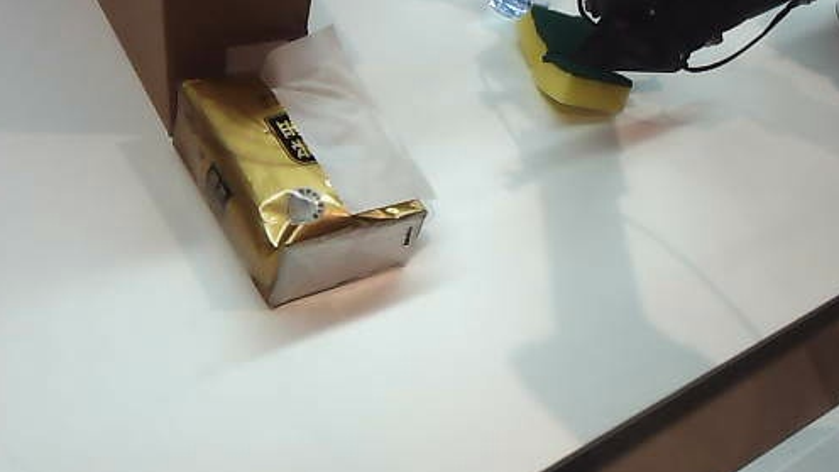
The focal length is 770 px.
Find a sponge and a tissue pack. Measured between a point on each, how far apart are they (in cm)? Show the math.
Sponge: pixel (552, 34), depth ≈ 64.5 cm
Tissue pack: pixel (303, 244), depth ≈ 42.9 cm
Offset in the image plane ≈ 25.4 cm
Depth offset = 64.5 − 42.9 = 21.6 cm
Distance = √(offset in the image plane² + depth offset²) = √(25.4² + 21.6²) = 33.3 cm
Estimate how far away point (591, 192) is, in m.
0.610
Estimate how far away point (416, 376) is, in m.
0.469
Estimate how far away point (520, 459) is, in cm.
46.0
